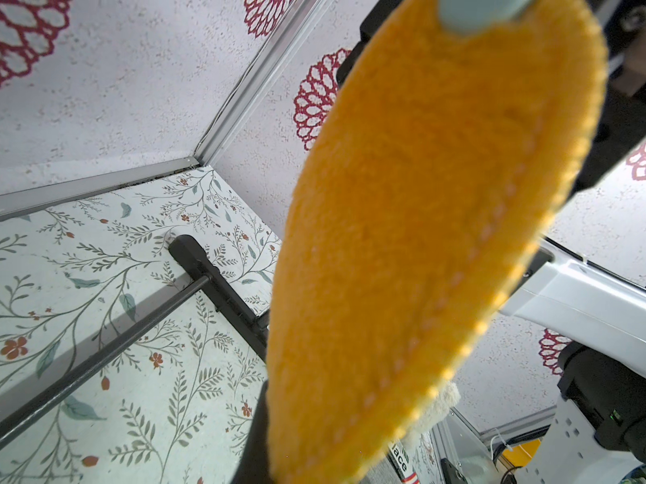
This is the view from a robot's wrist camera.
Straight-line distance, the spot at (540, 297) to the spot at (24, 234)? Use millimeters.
448 millimeters

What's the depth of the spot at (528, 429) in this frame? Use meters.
0.775 meters

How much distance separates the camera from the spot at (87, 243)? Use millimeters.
261 millimeters

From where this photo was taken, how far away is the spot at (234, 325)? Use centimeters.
34.0 centimeters

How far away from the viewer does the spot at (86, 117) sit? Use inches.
10.6 inches

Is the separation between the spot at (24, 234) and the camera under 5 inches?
no

